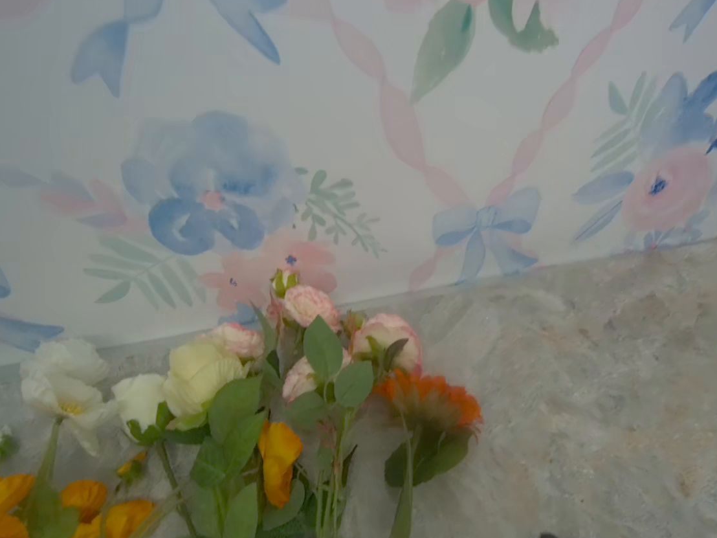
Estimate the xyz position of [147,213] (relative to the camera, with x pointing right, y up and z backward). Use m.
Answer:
(-0.197, 0.047, -0.458)

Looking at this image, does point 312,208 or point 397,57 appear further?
point 312,208

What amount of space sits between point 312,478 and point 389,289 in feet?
0.816

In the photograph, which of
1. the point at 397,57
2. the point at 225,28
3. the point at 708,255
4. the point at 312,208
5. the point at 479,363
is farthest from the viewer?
the point at 708,255

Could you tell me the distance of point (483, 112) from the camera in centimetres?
45.4

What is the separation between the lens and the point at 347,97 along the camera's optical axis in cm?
42.8

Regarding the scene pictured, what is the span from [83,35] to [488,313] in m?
0.438

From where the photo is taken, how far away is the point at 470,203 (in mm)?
515

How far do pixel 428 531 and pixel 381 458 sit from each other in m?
0.074

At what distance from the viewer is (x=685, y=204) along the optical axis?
57.4cm

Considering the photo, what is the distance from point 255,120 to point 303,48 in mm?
73

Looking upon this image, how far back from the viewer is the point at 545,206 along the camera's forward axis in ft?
1.755

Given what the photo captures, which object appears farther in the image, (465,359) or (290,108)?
(465,359)

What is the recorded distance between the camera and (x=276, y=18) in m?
0.386

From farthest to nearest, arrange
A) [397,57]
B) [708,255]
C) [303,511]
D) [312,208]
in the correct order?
1. [708,255]
2. [312,208]
3. [397,57]
4. [303,511]

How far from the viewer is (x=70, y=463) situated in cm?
41.1

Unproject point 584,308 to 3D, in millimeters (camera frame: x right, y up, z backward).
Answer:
(282, -46, -502)

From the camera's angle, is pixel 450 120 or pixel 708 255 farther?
pixel 708 255

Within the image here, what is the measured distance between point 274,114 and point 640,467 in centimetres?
45.2

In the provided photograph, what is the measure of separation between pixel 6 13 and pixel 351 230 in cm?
30.5

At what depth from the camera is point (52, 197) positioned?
0.436m

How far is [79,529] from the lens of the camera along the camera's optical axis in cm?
34.4

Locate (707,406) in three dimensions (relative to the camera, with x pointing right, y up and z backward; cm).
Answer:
(36.0, -13.2, -38.8)
